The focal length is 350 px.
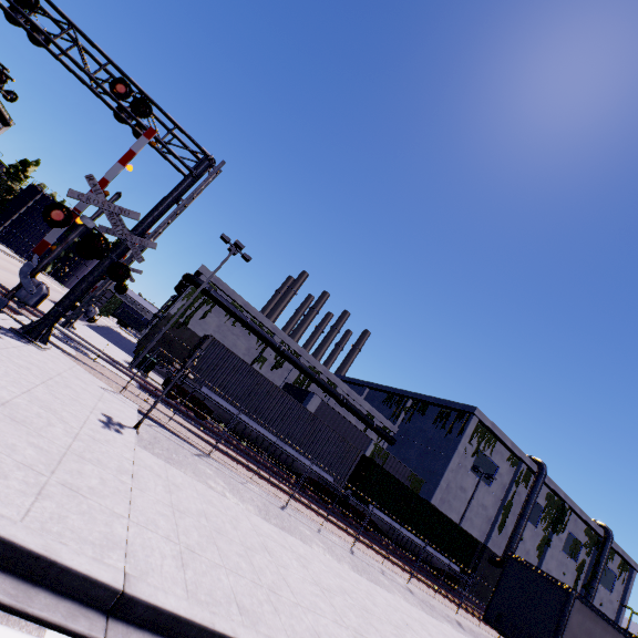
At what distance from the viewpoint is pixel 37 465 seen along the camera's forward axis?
15.9 feet

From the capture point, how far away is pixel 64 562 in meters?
3.56

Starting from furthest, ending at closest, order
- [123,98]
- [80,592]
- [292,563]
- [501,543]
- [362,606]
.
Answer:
[501,543], [123,98], [362,606], [292,563], [80,592]

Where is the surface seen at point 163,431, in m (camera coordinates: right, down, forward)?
(-5.61, 4.05, 12.67)

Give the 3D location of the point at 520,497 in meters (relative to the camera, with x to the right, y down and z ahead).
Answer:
(23.29, 20.82, 41.85)

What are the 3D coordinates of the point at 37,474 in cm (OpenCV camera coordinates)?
(-375, 207, 465)

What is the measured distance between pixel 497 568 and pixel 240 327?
38.9 m

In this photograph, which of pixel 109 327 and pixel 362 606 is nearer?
pixel 362 606

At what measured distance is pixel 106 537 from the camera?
4431mm

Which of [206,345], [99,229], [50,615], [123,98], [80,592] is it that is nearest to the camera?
[50,615]

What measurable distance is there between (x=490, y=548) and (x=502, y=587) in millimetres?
29609

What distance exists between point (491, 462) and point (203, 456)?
37372mm

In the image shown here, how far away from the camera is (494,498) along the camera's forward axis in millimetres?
39983

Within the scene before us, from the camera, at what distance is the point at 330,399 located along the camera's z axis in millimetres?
41899

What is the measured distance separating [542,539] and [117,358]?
50.7 meters

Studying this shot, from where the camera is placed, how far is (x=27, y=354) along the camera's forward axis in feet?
30.7

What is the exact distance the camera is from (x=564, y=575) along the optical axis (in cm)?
4490

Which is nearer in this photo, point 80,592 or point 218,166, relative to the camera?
point 80,592

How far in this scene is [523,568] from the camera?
48.2 feet

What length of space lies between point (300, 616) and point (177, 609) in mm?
2974

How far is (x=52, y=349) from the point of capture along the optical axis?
11959mm

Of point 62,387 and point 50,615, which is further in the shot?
point 62,387

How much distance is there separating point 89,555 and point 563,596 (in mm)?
16630
